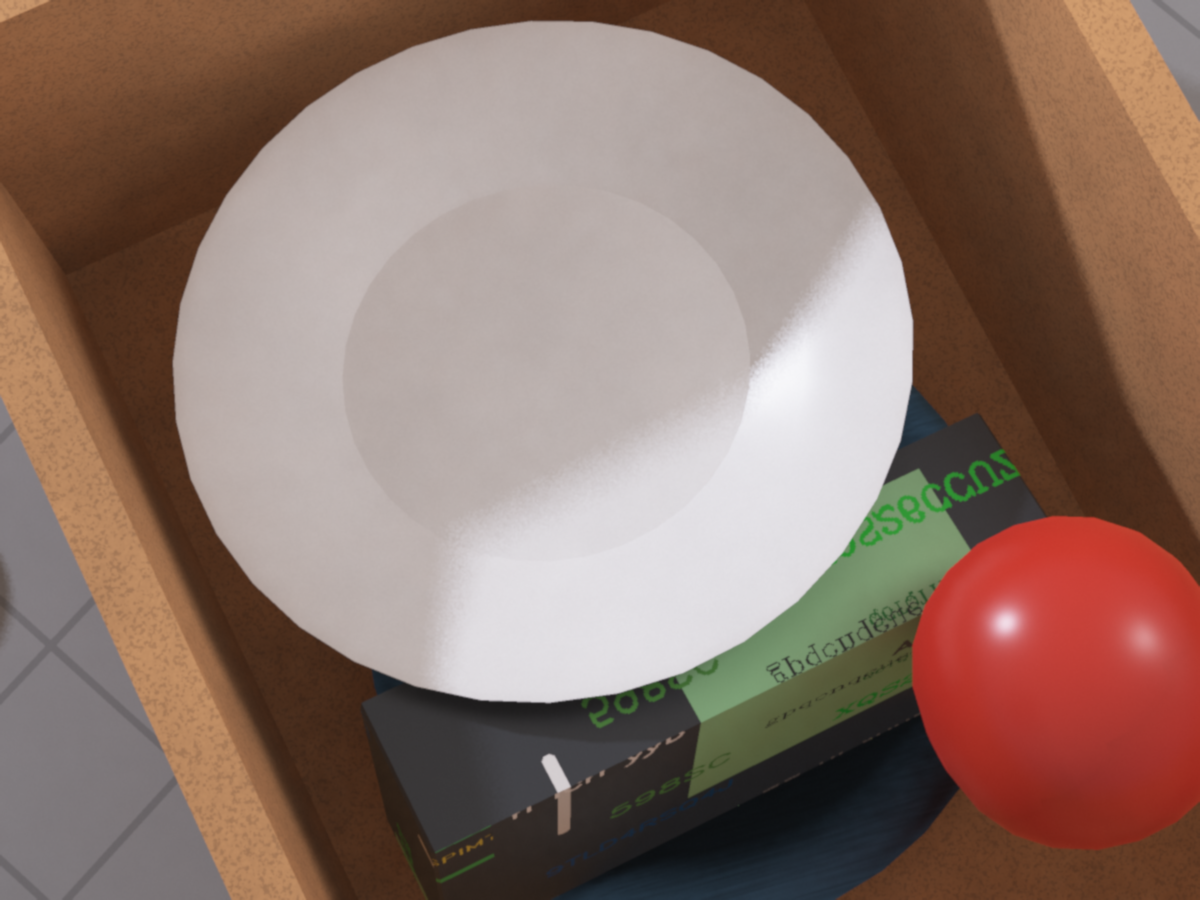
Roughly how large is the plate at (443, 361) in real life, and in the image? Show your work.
Real span ≈ 17.8 cm
Edge pixels: (173, 361), (911, 361)
Span in the image = 911 - 173 = 738 px
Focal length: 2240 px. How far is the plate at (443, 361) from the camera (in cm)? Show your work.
Depth = focal length * real span / span in the image = 2240 * 17.8 / 738 = 54.0 cm
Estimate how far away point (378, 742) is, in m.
0.509
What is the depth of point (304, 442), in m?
0.544
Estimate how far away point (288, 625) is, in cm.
63.0
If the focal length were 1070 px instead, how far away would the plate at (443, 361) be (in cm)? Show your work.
Depth = focal length * real span / span in the image = 1070 * 17.8 / 738 = 25.8 cm
